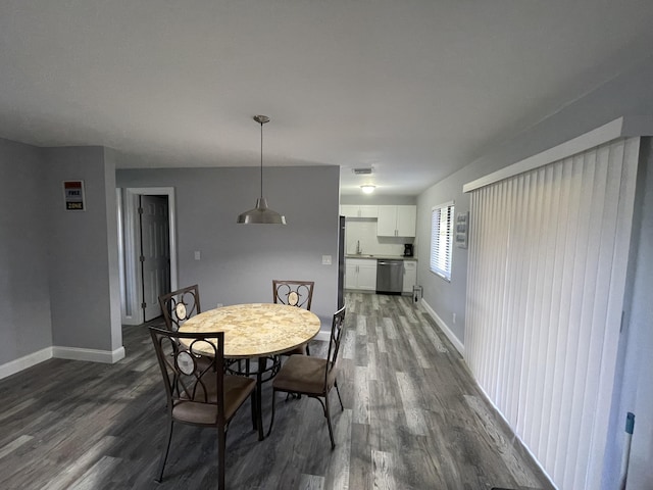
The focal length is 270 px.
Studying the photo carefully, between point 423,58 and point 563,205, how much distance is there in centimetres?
120

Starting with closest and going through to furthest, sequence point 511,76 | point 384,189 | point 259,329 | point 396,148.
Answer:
point 511,76 < point 259,329 < point 396,148 < point 384,189

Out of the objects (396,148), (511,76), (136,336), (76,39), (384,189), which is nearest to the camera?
(76,39)

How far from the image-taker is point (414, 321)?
15.1ft

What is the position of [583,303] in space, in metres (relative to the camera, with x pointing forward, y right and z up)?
(1.44, 1.39, -0.32)

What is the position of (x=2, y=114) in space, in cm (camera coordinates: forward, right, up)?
(205, -248, 100)

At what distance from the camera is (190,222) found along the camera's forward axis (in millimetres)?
3924

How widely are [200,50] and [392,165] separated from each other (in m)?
2.68

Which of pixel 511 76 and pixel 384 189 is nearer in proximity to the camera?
pixel 511 76

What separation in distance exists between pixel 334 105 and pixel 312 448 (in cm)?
238

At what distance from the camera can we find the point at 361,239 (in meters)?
6.88

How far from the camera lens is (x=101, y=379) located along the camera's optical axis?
107 inches

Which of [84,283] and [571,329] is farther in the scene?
[84,283]

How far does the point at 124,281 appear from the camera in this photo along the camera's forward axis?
4145 mm

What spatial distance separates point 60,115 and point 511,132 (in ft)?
11.7

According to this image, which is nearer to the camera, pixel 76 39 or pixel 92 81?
pixel 76 39

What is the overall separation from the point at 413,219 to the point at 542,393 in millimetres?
4996

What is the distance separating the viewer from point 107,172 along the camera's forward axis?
9.63ft

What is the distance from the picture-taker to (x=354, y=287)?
6.57 meters

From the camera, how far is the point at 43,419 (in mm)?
2141

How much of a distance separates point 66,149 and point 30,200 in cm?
67

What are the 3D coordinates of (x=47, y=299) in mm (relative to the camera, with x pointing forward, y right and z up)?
(3049, -3186, -623)

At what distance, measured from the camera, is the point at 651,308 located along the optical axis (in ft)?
3.88
